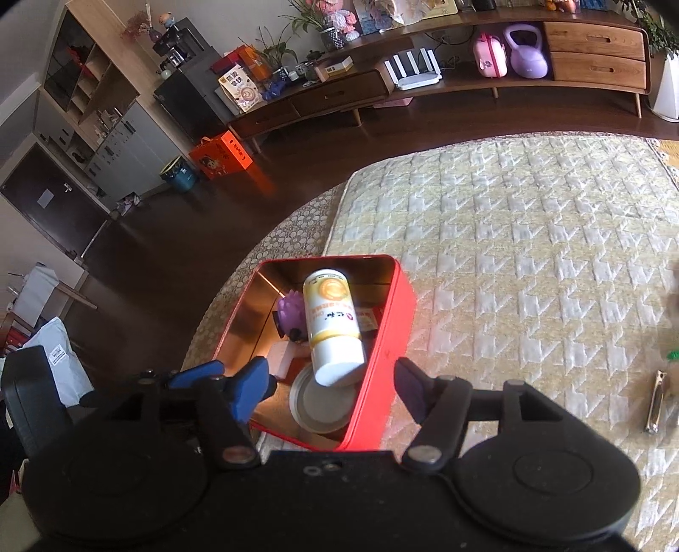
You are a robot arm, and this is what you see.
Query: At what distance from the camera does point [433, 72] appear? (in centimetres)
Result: Approximately 127.4 centimetres.
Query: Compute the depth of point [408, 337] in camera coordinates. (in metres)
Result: Somewhere near 0.300 metres.
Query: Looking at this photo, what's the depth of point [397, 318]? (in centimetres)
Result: 27.5 centimetres from the camera.
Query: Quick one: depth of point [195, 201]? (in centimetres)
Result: The camera is 226.8 centimetres from point [195, 201].
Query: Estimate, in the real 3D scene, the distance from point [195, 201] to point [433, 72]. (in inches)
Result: Close to 75.9 inches.
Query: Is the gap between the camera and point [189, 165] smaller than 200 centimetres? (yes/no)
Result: no
